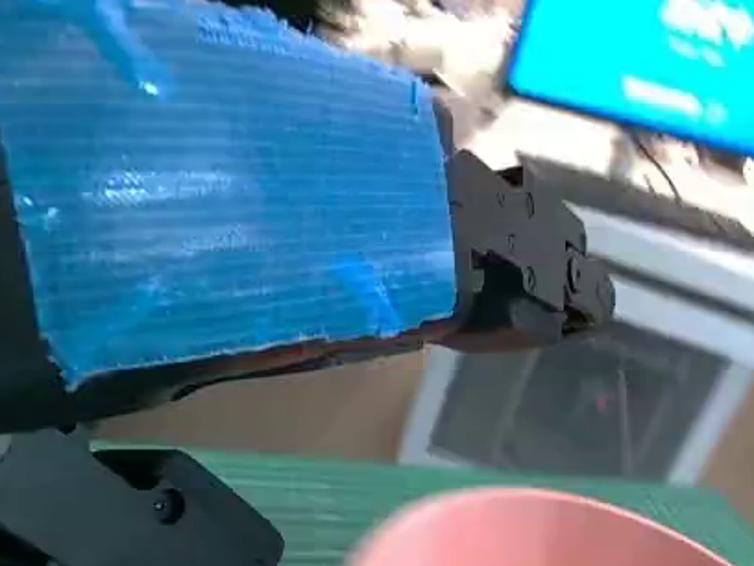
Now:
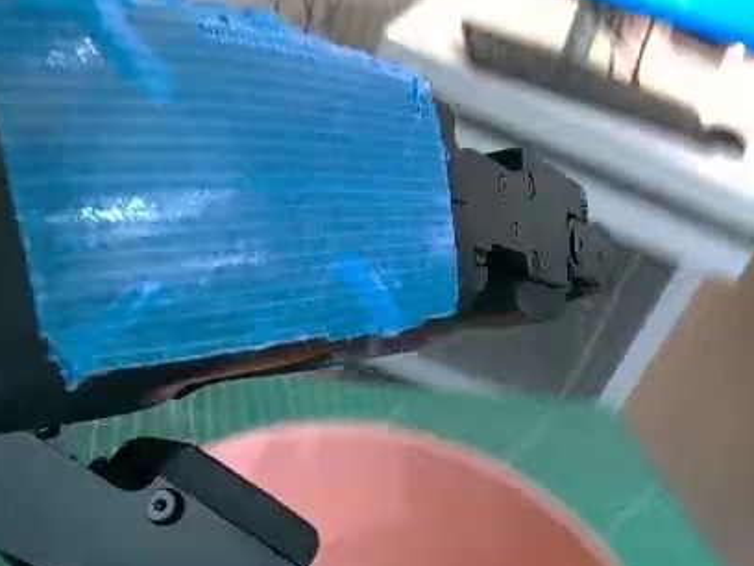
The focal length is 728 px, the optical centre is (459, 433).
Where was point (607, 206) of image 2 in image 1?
[658, 305]
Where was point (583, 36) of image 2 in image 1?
[622, 161]
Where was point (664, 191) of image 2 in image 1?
[714, 293]
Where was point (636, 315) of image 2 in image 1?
[687, 414]
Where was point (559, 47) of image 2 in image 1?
[603, 171]
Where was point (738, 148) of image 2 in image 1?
out of view
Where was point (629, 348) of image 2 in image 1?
[682, 447]
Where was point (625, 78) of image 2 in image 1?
[667, 196]
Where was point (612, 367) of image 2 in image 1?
[666, 466]
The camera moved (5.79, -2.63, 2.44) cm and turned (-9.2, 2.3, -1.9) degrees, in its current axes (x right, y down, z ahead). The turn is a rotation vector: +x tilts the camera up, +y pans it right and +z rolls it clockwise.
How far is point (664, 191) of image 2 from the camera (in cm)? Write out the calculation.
Match in image 1: (714, 293)
Lens distortion: small
Without the rotation = (714, 293) rotated by (9.2, -2.3, 1.9) degrees = (699, 178)
Disparity in x = 699 - 664 = 35 px
Pixels from centre = 699 - 459 = 240 px
Depth = (focal length × move right - pixels from centre × move ahead) / disparity = (728 × 5.79 - 240 × 2.44) / 35 = (4215.12 - 585.6) / 35 = 3629.52 / 35 = 103.7 cm
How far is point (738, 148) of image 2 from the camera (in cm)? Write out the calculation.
Match in image 1: out of view, so can't triangulate
Depth ≈ 115.7 cm
